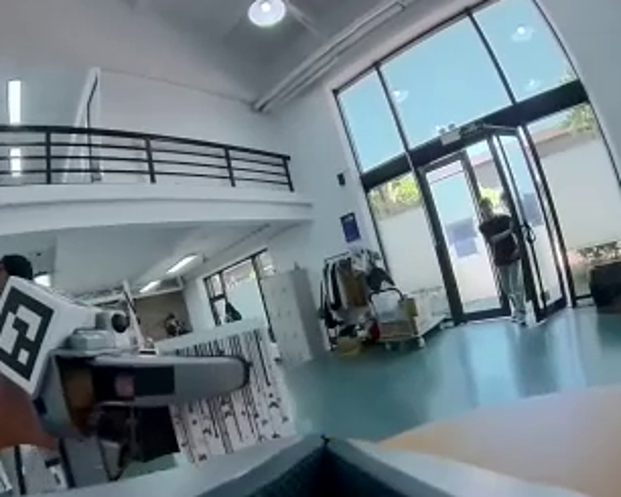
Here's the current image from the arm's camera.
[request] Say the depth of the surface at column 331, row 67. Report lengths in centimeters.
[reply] around 429.7 cm
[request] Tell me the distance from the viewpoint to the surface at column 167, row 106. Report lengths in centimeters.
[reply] around 381.7 cm
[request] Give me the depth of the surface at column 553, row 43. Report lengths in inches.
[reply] around 102.0 in
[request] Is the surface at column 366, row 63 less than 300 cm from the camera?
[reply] no
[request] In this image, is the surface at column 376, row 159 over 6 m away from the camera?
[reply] no
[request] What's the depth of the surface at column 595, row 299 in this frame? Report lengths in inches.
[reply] around 89.6 in
